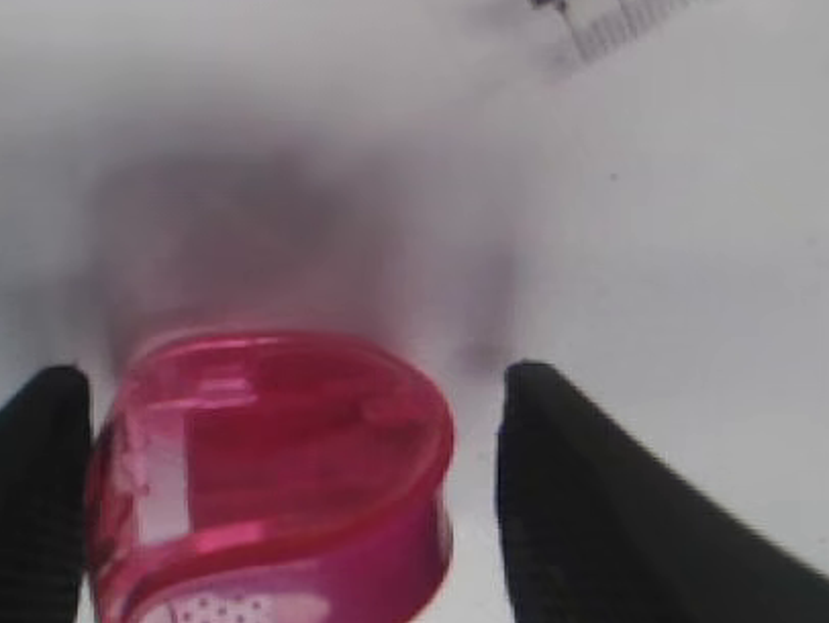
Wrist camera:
**Is the pink pencil sharpener @ (274, 493) less than 5 cm from the gripper's fingertips? Answer yes or no.**
Yes.

